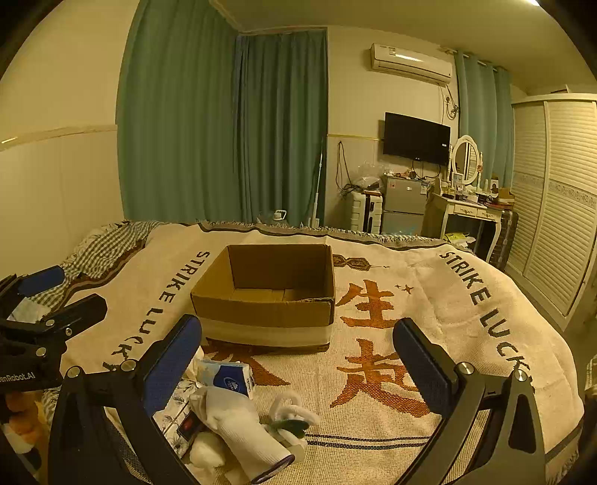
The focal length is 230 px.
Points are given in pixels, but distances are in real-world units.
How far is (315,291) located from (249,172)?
2104mm

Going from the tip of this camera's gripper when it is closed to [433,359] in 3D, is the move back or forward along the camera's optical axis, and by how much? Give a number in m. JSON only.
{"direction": "back", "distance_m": 0.059}

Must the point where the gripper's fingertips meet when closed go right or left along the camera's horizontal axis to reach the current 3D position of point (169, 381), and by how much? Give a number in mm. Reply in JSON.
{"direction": "left", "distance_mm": 52}

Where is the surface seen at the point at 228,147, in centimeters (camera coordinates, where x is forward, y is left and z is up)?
(201.8, 67.8, 101.0)

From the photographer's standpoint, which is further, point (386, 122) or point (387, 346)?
point (386, 122)

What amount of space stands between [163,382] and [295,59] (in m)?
2.66

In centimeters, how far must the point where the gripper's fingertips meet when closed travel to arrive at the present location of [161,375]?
8.3

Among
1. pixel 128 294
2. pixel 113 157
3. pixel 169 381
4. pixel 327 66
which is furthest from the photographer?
pixel 327 66

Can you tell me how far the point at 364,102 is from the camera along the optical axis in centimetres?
186.7

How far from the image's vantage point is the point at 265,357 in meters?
0.34

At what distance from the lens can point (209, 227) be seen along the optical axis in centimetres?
80.7

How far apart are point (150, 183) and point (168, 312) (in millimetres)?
996

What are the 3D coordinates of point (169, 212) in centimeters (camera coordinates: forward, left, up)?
(129.4, 82.0, 24.3)

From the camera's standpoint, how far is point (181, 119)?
3.993 feet

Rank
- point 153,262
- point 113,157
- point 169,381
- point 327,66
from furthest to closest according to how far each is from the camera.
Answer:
point 327,66 → point 113,157 → point 153,262 → point 169,381

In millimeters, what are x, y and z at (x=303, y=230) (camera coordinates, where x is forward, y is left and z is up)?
(789, -20, 70)

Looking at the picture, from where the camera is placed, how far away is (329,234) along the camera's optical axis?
76.0 centimetres

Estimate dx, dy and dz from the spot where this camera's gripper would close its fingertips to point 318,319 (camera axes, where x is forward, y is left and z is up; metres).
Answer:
(0.186, -0.028, -0.061)

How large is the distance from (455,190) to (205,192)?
7.457 ft

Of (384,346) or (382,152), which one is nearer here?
(384,346)

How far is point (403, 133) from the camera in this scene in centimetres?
186.1

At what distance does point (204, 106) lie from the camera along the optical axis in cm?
144.7

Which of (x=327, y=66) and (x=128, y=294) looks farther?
(x=327, y=66)

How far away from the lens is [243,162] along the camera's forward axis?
2.23 metres

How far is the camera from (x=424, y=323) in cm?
37.7

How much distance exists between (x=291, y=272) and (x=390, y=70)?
2.37m

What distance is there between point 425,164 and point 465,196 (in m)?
0.53
